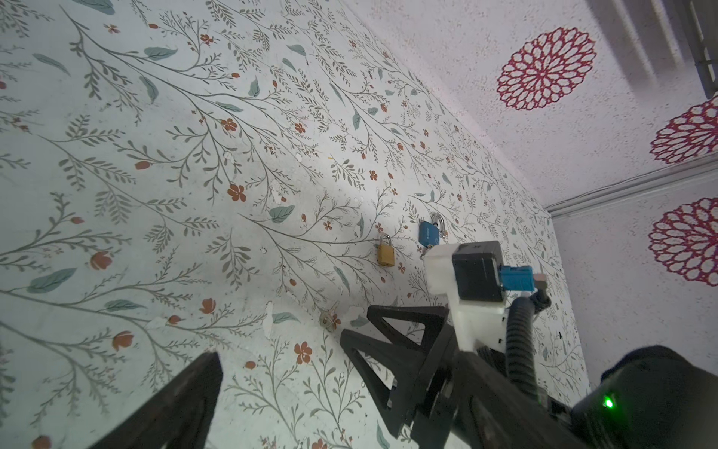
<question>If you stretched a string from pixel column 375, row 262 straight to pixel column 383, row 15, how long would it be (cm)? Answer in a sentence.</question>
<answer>A straight line from pixel column 375, row 262 to pixel column 383, row 15 would be 51.2 centimetres long.</answer>
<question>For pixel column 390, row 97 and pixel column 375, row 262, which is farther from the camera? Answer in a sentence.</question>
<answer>From the camera's viewpoint, the farther of pixel column 390, row 97 and pixel column 375, row 262 is pixel column 390, row 97.</answer>
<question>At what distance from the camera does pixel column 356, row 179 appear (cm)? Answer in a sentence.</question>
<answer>The camera sees pixel column 356, row 179 at a depth of 36.3 centimetres.</answer>
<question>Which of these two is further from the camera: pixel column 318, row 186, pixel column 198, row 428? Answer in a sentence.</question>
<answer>Seen from the camera, of pixel column 318, row 186 and pixel column 198, row 428 the further one is pixel column 318, row 186.</answer>
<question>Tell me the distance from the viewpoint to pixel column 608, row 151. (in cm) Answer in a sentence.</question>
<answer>In camera coordinates, pixel column 608, row 151 has a depth of 66.3 centimetres.</answer>
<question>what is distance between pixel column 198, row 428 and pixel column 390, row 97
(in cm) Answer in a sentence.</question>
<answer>Pixel column 198, row 428 and pixel column 390, row 97 are 51.8 centimetres apart.</answer>
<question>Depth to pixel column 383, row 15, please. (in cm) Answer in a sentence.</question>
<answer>Measured from the camera, pixel column 383, row 15 is 53.8 centimetres away.</answer>
